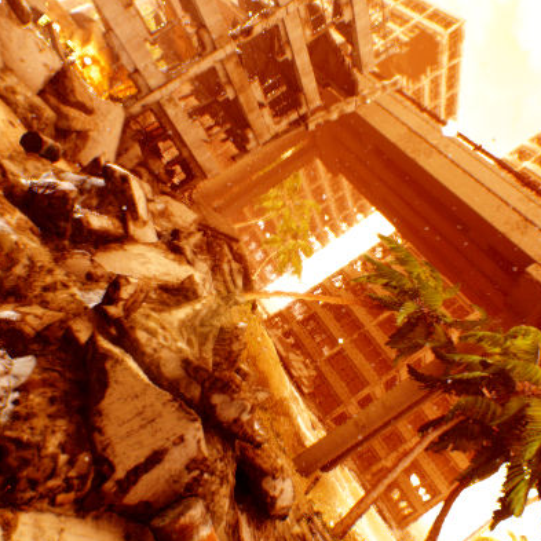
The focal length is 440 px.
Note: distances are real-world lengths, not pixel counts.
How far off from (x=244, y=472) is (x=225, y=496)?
124cm

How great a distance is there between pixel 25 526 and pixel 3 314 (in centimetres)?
275

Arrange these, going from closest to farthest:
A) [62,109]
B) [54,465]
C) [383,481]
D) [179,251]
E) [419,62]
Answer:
1. [54,465]
2. [179,251]
3. [62,109]
4. [383,481]
5. [419,62]

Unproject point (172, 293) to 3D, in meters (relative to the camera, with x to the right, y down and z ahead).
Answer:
(-1.89, 0.46, 8.55)

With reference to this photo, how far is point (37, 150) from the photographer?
34.6 ft

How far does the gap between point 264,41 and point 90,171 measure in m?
14.5

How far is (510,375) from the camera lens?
16.7 metres

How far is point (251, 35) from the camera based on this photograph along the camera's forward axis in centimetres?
1777

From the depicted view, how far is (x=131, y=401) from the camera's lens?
4.66 meters

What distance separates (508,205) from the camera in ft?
84.3

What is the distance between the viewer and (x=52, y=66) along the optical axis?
13289 millimetres

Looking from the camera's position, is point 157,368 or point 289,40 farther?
point 289,40

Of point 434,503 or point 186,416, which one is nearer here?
point 186,416

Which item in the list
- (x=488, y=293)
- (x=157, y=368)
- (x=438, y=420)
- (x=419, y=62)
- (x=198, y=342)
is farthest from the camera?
(x=419, y=62)

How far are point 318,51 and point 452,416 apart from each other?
19747 millimetres

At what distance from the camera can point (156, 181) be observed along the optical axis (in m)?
19.0

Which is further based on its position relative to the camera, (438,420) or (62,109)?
(438,420)

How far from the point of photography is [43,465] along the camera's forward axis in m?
4.22

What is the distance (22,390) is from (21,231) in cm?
301

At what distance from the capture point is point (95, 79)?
26562 millimetres

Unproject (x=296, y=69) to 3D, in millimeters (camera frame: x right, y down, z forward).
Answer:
(1187, -9009, 20049)

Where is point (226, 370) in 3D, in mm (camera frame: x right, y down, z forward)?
(-842, 1940, 8425)

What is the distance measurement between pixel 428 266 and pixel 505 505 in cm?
1016
